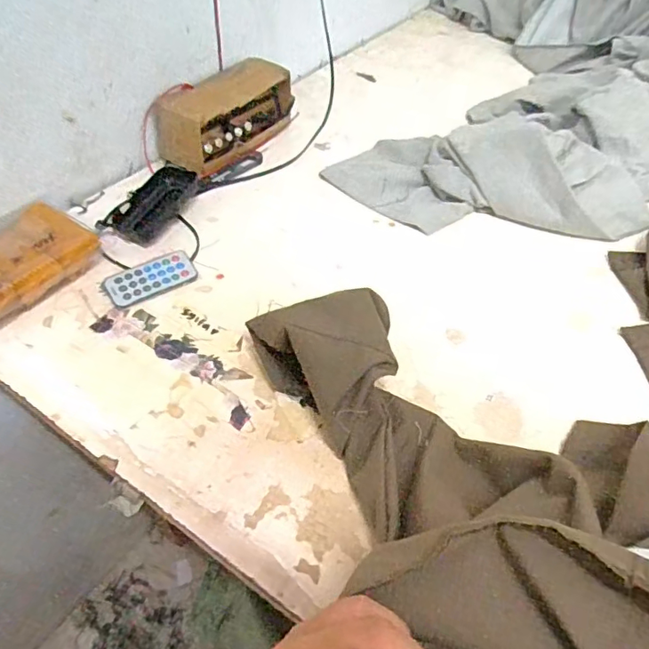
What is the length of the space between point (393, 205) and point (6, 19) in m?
0.41

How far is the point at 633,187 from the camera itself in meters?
0.62

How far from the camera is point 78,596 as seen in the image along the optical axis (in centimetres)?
97.7

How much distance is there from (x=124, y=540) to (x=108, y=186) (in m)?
0.73

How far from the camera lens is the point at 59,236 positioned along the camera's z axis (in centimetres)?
49.7

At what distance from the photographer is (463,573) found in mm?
234

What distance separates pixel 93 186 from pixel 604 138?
60.8 cm

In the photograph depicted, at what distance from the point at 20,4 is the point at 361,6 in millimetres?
602

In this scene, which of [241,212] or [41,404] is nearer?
[41,404]

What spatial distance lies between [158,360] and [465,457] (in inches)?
10.46

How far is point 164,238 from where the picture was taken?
55.5cm

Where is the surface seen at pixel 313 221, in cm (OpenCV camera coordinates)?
(-1.3, -11.7, 60.0)

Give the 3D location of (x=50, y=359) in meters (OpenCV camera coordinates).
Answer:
(-0.236, 0.030, 0.451)

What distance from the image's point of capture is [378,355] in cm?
38.8

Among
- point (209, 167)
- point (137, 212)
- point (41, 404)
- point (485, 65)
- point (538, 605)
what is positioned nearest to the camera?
point (538, 605)

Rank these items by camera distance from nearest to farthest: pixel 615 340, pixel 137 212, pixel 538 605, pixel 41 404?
pixel 538 605 < pixel 41 404 < pixel 615 340 < pixel 137 212

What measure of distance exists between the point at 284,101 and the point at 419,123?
207mm

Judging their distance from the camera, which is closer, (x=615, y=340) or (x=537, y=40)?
(x=615, y=340)

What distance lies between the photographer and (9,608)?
0.86 metres

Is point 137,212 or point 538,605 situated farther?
point 137,212

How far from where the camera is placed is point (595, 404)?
44.5 centimetres

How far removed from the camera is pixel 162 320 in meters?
0.48

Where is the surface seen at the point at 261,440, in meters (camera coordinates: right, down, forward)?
(-0.050, 0.092, 0.415)
